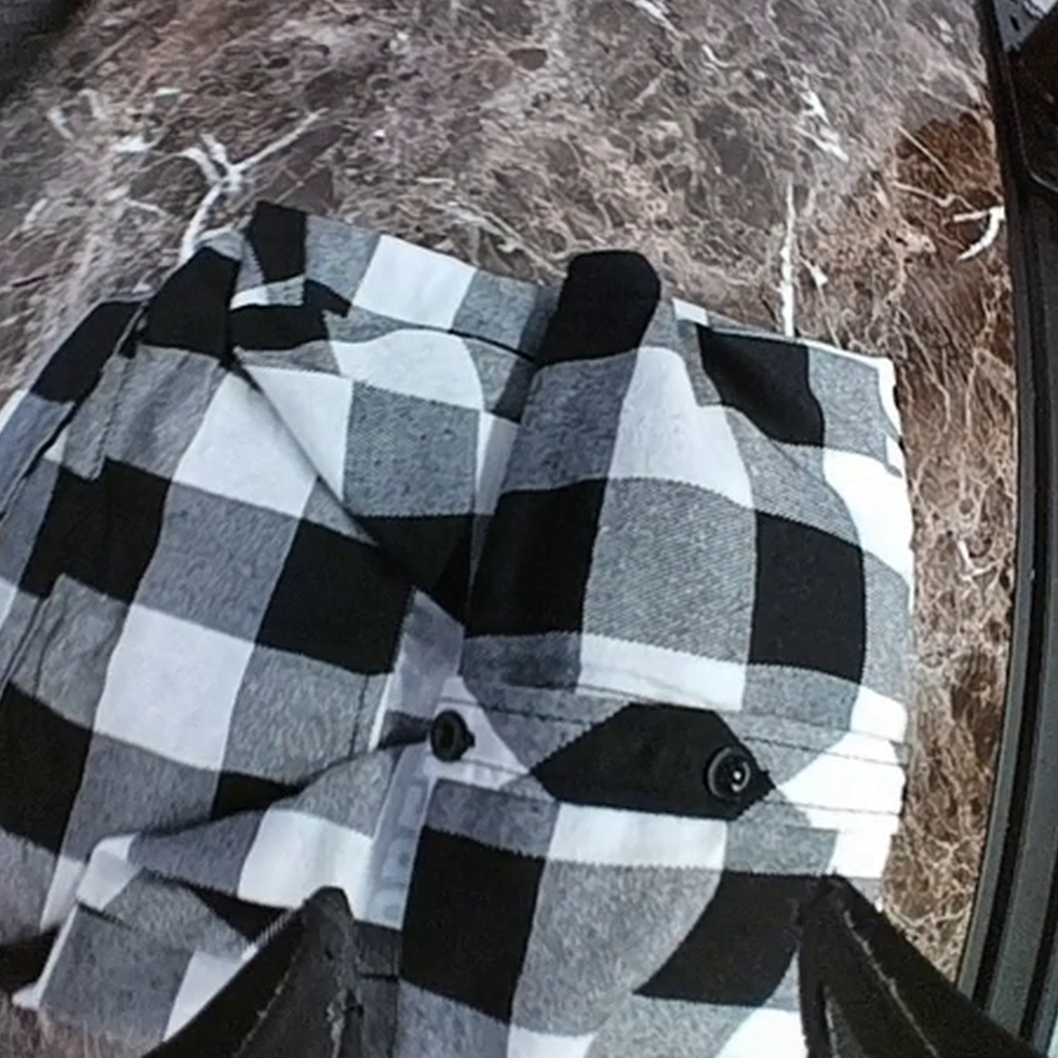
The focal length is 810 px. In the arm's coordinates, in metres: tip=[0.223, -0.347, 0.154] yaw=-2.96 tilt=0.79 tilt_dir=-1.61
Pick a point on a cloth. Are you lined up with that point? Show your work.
Cloth: pixel (424, 586)
Where the gripper would land if it went straight down: (507, 863)
Gap right in the picture ≈ -0.018 m
Gap up in the picture ≈ 0.072 m
Picture right, in the arm's axes = (cos(yaw), sin(yaw)) = (cos(-2.96), sin(-2.96)) = (-0.984, -0.181)
Picture up, in the arm's axes = (-sin(yaw), cos(yaw)) = (0.181, -0.984)
Move = gap right * picture right + gap up * picture up = -0.018 * (-0.984, -0.181) + 0.072 * (0.181, -0.984) = (0.031, -0.068) m
Goal = tip + move = (0.223, -0.347) + (0.031, -0.068) = (0.254, -0.415) m
Length of the move = sqrt(0.031^2 + (-0.068)^2) = 0.075 m
Lined up (within 0.02 m)? 0.075 >= 0.02, so no
